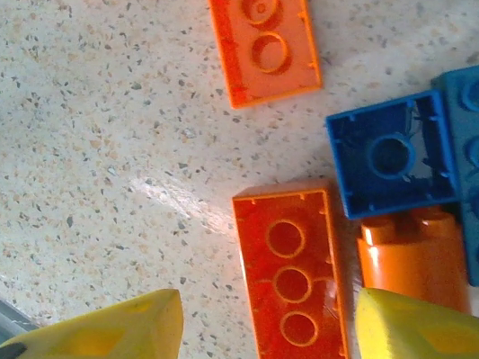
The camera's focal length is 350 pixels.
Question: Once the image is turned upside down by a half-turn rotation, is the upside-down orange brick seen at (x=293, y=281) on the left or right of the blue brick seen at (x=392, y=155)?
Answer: right

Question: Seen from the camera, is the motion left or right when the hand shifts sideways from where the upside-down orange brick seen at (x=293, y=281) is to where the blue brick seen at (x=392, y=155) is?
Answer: right

